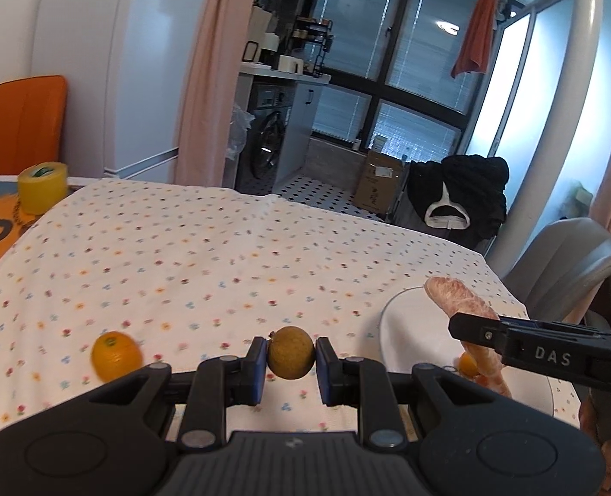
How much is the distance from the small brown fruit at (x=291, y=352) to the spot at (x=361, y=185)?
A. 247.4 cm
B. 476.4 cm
A
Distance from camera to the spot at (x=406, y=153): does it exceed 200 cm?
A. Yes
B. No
A
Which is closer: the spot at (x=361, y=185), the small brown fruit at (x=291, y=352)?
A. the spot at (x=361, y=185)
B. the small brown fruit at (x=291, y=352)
B
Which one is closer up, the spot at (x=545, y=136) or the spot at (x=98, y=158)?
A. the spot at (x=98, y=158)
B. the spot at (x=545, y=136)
A
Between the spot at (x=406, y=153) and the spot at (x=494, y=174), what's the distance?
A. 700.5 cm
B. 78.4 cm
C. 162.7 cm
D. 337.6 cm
C
